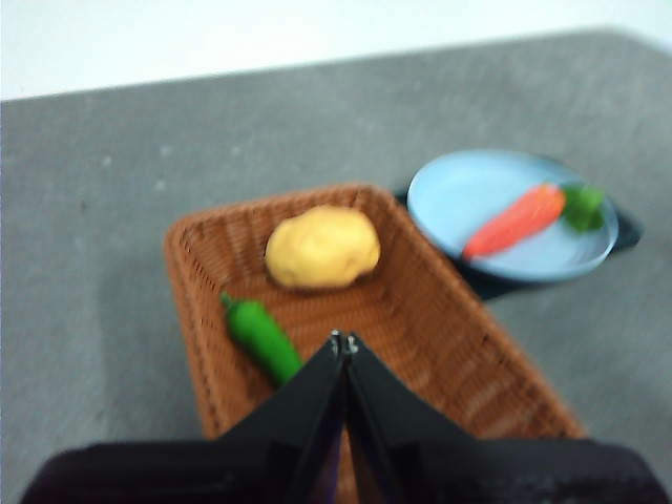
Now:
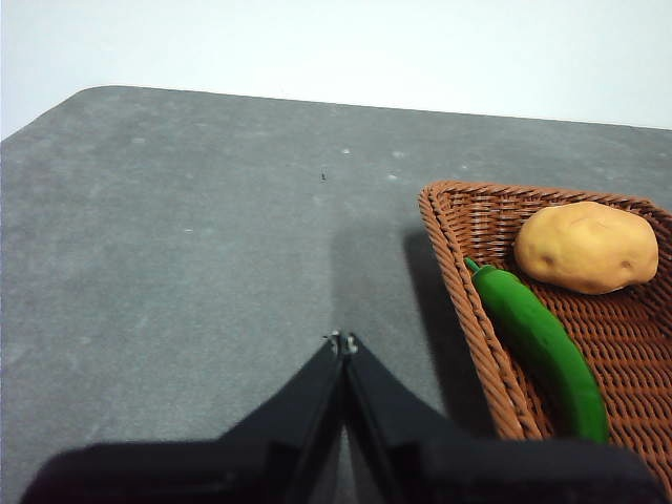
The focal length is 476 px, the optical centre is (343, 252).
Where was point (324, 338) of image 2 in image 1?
[99, 416]
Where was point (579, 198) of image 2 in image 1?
[316, 199]
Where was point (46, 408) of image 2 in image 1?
out of view
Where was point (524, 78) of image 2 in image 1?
[283, 25]
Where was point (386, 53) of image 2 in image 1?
[128, 25]
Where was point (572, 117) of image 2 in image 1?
[340, 53]
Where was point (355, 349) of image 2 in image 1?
on the gripper
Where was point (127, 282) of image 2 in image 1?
out of view
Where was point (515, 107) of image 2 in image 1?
[283, 55]
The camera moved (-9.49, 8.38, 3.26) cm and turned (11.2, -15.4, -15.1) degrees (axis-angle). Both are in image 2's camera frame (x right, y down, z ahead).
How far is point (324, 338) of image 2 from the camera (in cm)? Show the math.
In image 1: (99, 416)
Lens distortion: small
Without the rotation = (99, 416) rotated by (-11.2, 15.4, 15.1) degrees = (188, 450)
Parallax in x = 188 - 324 = -136 px
Pixels from centre = 188 - 343 = -155 px
Depth = (focal length × move right - pixels from centre × move ahead) / parallax = (476 × (-9.49) - (-155) × 3.26) / (-136) = (-4517.24 - (-505.3)) / (-136) = -4011.94 / (-136) = 29.5 cm
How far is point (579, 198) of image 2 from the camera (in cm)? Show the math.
In image 1: (316, 199)
Lens distortion: small
Without the rotation = (316, 199) rotated by (-11.2, 15.4, 15.1) degrees = (447, 304)
Parallax in x = 447 - 579 = -132 px
Pixels from centre = 447 - 343 = 104 px
Depth = (focal length × move right - pixels from centre × move ahead) / parallax = (476 × (-9.49) - 104 × 3.26) / (-132) = (-4517.24 - 339.04) / (-132) = -4856.28 / (-132) = 36.8 cm
